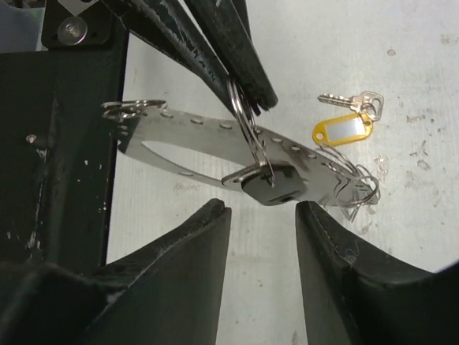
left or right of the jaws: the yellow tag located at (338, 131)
right
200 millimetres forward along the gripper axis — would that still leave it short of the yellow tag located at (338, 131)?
no
